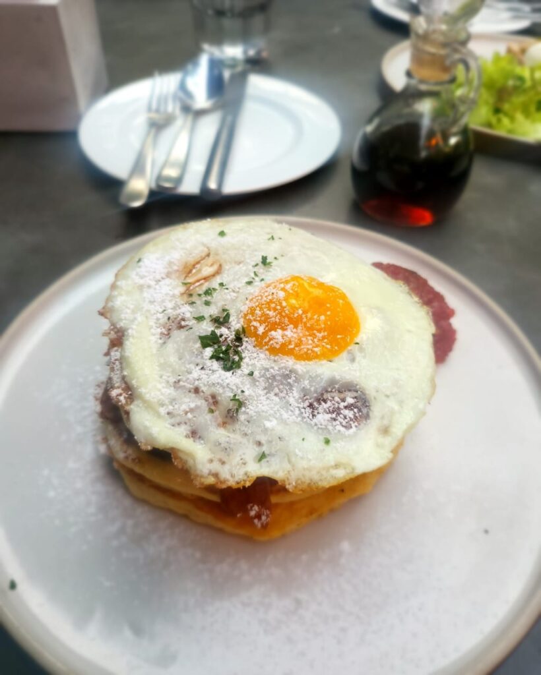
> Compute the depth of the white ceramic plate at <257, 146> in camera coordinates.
Roughly 54.2cm.
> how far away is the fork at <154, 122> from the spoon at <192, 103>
Roughly 3.4cm.
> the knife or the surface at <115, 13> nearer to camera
The knife.
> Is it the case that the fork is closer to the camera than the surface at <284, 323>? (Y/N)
N.
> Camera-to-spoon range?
Roughly 56.5cm.
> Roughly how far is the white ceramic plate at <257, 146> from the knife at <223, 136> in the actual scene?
Roughly 2.4cm.
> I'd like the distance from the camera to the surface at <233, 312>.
Roughly 36.9cm.
